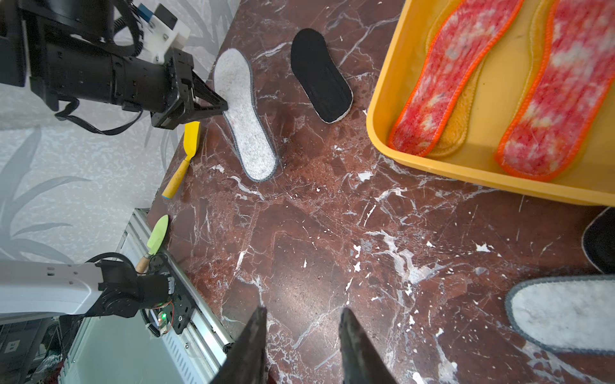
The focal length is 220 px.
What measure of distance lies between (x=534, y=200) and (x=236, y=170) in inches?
18.12

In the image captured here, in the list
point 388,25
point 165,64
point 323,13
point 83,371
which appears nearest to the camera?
point 165,64

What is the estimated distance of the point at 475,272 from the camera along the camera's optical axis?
0.236m

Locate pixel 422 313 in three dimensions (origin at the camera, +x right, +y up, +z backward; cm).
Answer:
(14.3, -13.1, -25.3)

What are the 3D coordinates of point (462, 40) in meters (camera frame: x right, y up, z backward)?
(0.203, 0.179, -0.270)

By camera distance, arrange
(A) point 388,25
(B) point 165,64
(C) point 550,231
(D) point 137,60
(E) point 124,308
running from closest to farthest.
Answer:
(C) point 550,231 < (D) point 137,60 < (B) point 165,64 < (A) point 388,25 < (E) point 124,308

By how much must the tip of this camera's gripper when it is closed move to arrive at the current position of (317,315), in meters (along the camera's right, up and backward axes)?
(0.025, -0.116, -0.220)

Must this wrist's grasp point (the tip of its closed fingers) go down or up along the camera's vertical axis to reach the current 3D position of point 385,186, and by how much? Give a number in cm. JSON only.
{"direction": "up", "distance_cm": 6.0}

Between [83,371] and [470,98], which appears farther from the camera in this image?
[83,371]

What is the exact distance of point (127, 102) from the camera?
0.851 feet

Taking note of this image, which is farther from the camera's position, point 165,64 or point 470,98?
point 165,64

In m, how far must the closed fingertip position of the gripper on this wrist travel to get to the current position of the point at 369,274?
0.223

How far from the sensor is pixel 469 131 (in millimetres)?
262

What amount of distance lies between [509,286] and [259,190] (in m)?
0.369

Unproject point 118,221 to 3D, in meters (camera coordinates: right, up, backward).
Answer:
(-0.553, -0.080, -0.657)

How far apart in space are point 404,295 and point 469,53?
0.285 meters

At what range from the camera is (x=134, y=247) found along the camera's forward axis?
2.056 feet

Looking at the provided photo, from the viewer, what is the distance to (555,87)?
215 mm

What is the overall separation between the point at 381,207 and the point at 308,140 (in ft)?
0.557

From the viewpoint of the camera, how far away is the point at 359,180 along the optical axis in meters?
0.326

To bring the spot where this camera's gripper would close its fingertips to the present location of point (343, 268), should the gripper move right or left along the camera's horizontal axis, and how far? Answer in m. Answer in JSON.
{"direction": "right", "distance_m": 0.061}

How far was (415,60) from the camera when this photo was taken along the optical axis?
0.985ft

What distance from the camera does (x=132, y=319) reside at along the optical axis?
553 mm

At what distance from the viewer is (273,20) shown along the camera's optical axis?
1.702 ft

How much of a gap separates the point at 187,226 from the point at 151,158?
0.947 ft

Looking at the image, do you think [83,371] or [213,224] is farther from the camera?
[83,371]

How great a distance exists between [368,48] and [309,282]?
372 millimetres
